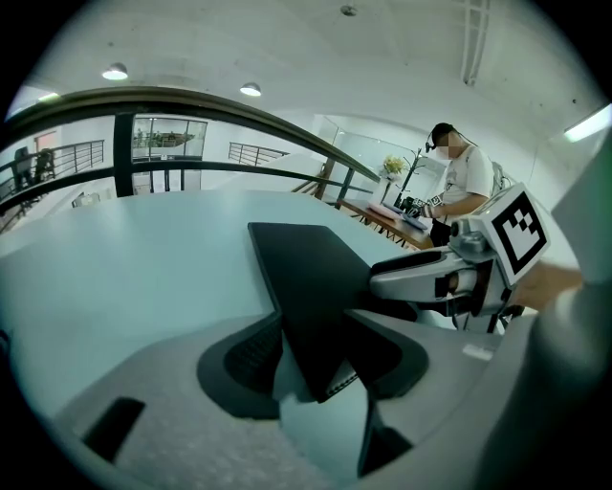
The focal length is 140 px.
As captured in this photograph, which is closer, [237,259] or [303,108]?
[237,259]

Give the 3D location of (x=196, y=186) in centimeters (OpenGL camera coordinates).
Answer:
(-506.8, 248.4, -516.2)

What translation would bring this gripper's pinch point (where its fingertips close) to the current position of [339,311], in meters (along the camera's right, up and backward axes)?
(0.016, -0.005, -0.004)

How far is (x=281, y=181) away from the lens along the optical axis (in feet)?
8.014

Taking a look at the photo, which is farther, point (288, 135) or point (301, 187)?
point (301, 187)

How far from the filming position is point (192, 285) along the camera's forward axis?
0.362 ft

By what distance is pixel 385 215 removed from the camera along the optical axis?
33.38 inches

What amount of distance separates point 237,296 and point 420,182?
207.46 inches

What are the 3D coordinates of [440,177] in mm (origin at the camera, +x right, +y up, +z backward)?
(3841, 1930, -3226)

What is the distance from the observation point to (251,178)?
2.037 m

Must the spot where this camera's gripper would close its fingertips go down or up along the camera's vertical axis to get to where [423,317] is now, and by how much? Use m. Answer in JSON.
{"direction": "down", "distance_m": 0.050}

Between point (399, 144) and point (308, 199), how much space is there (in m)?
4.591

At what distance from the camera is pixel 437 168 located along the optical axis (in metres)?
3.186

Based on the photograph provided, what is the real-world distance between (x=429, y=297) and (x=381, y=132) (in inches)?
187.00

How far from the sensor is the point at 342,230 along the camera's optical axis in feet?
1.138

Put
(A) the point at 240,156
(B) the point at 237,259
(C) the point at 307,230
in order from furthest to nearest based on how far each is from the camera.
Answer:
(A) the point at 240,156 > (C) the point at 307,230 > (B) the point at 237,259

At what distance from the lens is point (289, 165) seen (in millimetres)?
2338

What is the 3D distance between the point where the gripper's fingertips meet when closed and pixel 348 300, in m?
0.029

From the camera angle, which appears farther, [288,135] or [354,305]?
[288,135]

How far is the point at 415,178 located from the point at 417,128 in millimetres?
2360

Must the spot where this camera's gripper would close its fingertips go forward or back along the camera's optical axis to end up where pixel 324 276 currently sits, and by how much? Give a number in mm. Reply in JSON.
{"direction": "forward", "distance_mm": 27}

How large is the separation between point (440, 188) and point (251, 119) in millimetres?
4960

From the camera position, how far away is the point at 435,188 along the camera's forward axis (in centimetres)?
341.0

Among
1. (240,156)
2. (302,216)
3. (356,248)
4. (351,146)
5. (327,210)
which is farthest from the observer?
(240,156)

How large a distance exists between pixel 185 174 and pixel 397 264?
25.055 feet

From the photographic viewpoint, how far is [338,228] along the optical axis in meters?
0.348

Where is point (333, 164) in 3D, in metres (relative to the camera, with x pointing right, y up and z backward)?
(0.493, 1.754, -2.987)
